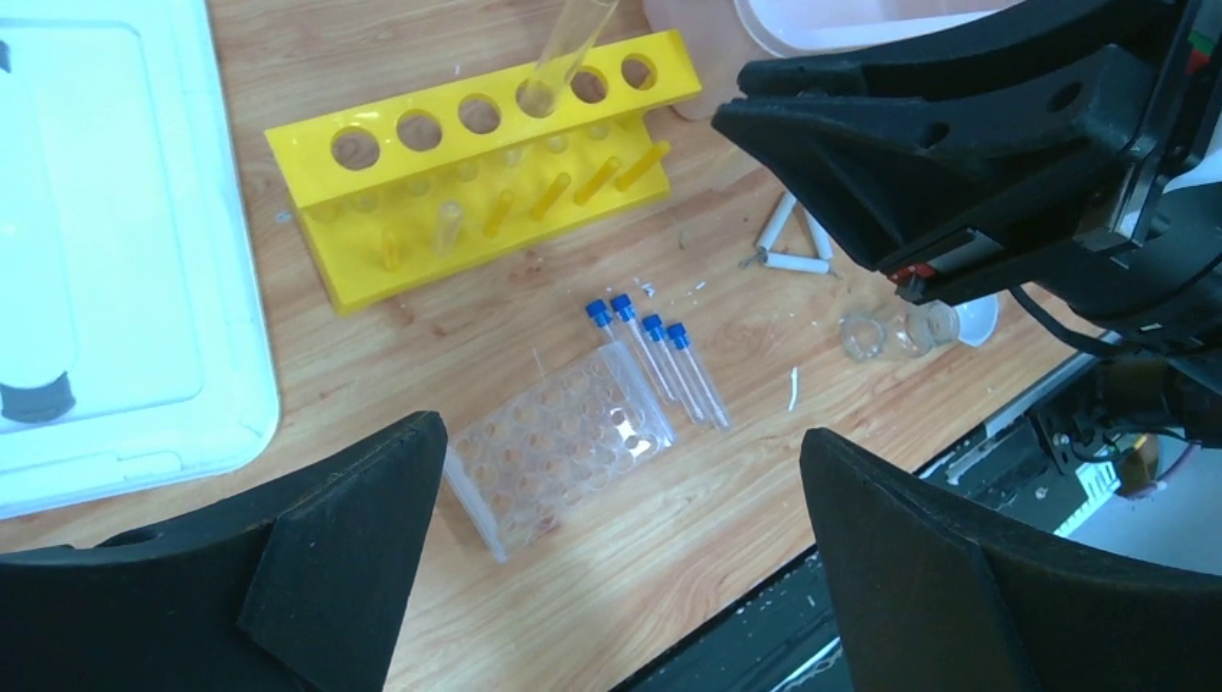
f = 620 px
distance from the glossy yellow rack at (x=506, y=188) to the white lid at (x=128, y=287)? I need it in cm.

21.5

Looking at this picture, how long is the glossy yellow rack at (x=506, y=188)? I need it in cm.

24.1

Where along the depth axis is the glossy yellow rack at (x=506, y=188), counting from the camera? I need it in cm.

39.7

